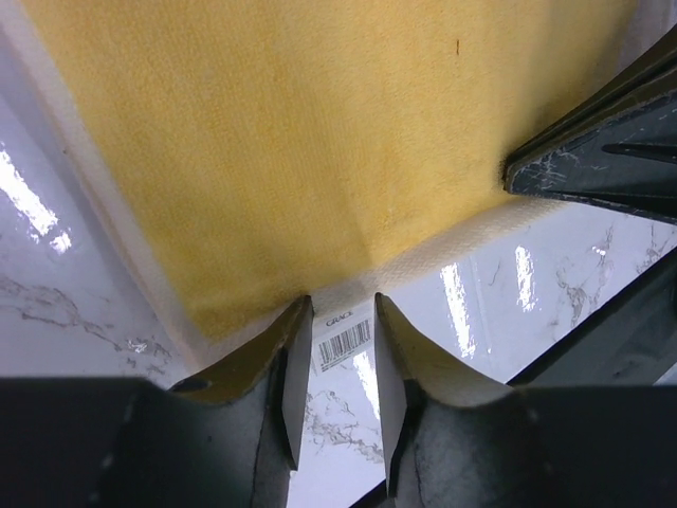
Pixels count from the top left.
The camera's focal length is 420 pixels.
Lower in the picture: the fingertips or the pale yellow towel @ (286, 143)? the fingertips
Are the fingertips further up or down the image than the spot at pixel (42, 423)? up
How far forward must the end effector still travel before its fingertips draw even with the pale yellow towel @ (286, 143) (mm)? 29 millimeters
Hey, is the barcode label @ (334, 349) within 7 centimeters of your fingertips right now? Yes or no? yes
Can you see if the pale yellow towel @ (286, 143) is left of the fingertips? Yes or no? yes
